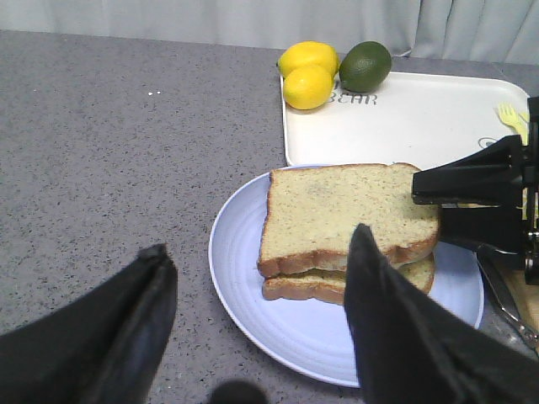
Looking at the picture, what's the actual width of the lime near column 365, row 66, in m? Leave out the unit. 0.062
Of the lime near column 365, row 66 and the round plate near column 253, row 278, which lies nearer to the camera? round plate
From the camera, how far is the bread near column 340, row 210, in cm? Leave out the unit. 34.4
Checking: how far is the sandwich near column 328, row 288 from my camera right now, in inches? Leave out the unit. 12.9
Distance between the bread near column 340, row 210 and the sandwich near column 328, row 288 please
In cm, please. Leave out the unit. 6.4
